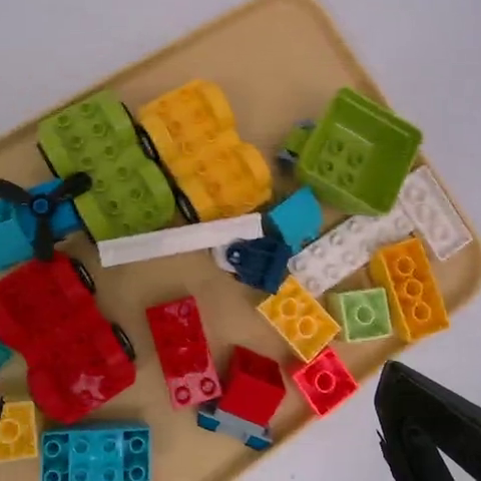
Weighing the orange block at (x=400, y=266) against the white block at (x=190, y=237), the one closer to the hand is the white block.
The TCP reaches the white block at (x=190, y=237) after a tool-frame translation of 0.1 inches to the right, 1.0 inches down and 5.4 inches forward.
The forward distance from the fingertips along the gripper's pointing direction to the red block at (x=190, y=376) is 4.3 inches.
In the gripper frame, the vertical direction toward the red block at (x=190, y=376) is down.
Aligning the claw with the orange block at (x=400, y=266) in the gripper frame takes 5.8 inches to the right and 2.3 inches down.
